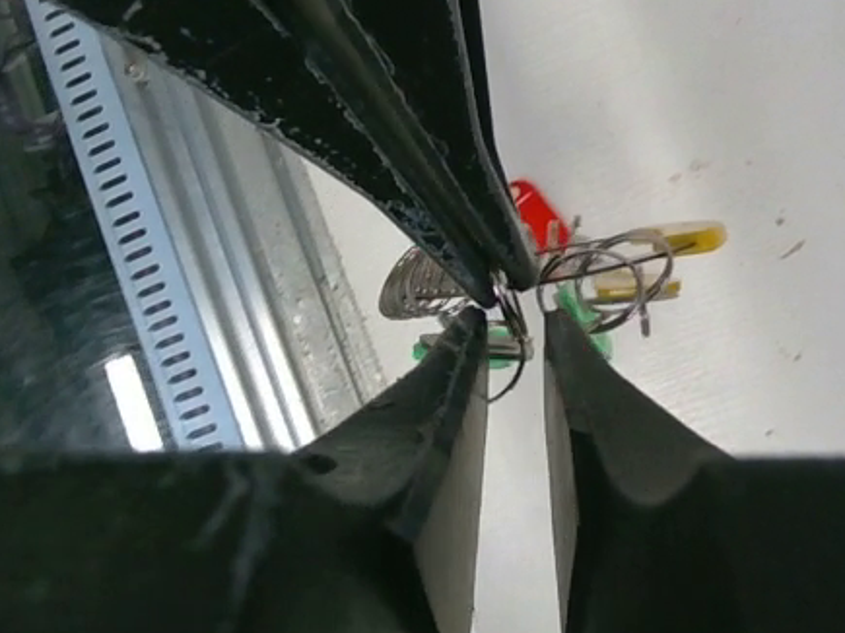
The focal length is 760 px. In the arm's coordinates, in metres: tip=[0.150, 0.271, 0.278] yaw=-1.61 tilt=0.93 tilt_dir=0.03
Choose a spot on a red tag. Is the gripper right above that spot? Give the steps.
Red tag: at (544, 222)
Spot straight below the gripper: (565, 286)
Error right in the image ≈ -0.010 m
Error up in the image ≈ 0.035 m
Image right, in the arm's axes = (cos(yaw), sin(yaw)) = (cos(-1.61), sin(-1.61)) = (-0.039, -0.999)
Image up, in the arm's axes = (-sin(yaw), cos(yaw)) = (0.999, -0.039)
Move = error right × image right + error up × image up = -0.010 × (-0.039, -0.999) + 0.035 × (0.999, -0.039) = (0.035, 0.009) m
New position = tip + move = (0.150, 0.271) + (0.035, 0.009) = (0.185, 0.280) m
Length of the move = √(0.035² + 0.009²) = 0.036 m
Lined up (within 0.02 m)? 0.036 ≥ 0.02, so no
